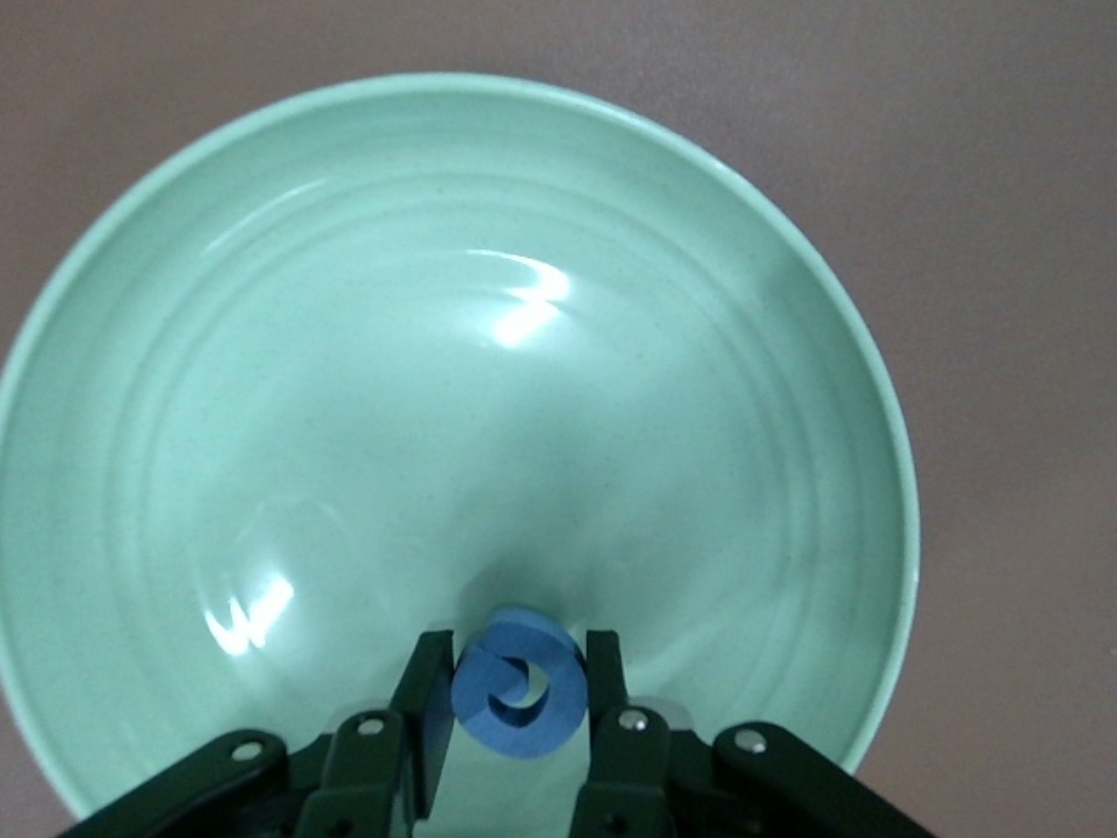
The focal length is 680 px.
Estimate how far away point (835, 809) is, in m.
0.09
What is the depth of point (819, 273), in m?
0.14
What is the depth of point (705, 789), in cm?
10.5
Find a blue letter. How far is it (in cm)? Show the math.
Location: (513, 686)
Endpoints: (477, 741), (566, 633)
Apparent size = sqrt((566 - 477)^2 + (741 - 633)^2) = 140 px
Real size: about 3.0 cm
Depth = focal length * real size / apparent size = 680 * 3.0 / 140 = 14.6 cm
